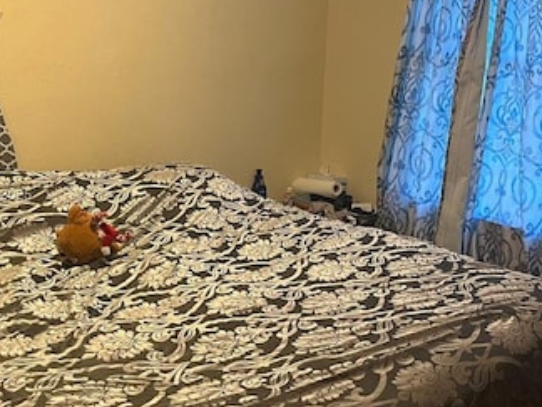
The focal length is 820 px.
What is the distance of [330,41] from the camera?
426 cm

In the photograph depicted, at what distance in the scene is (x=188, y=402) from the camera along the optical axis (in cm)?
180

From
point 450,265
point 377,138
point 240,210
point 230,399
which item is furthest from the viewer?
point 377,138

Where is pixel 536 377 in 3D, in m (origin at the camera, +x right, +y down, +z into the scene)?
(0.73, 0.48, 2.19)

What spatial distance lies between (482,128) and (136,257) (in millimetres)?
1731

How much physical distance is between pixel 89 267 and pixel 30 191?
42 cm

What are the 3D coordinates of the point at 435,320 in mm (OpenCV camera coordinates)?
(455, 323, 2223)

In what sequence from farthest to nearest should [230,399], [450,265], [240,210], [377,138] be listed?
[377,138], [240,210], [450,265], [230,399]

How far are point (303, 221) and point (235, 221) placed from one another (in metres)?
0.27

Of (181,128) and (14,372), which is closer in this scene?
(14,372)

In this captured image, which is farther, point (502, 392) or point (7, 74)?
point (7, 74)

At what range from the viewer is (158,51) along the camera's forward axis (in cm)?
353

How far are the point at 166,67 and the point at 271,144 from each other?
77 centimetres

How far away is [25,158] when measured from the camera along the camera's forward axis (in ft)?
10.4

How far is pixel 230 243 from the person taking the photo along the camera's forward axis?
292 centimetres

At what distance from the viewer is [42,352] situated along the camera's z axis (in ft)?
6.71

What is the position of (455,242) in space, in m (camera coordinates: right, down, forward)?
(0.87, 0.18, 3.77)

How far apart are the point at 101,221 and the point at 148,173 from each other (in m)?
0.54

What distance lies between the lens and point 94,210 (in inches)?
116

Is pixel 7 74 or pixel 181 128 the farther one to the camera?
pixel 181 128

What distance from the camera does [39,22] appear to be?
3.12 metres

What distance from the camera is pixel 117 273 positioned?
2.60 meters

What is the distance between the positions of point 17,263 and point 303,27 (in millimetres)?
2086
